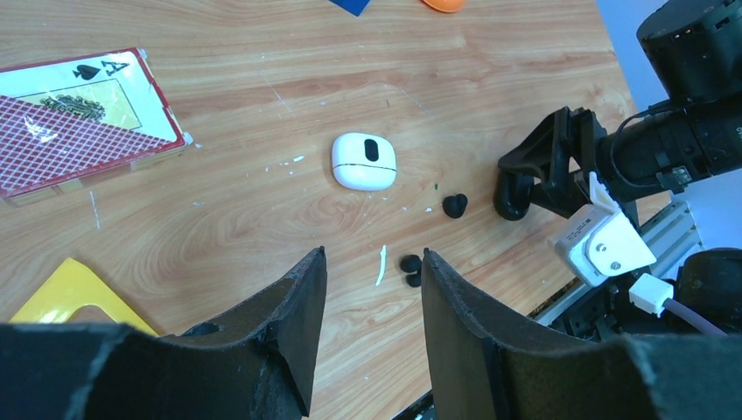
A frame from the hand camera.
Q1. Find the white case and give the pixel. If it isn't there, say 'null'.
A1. <364, 161>

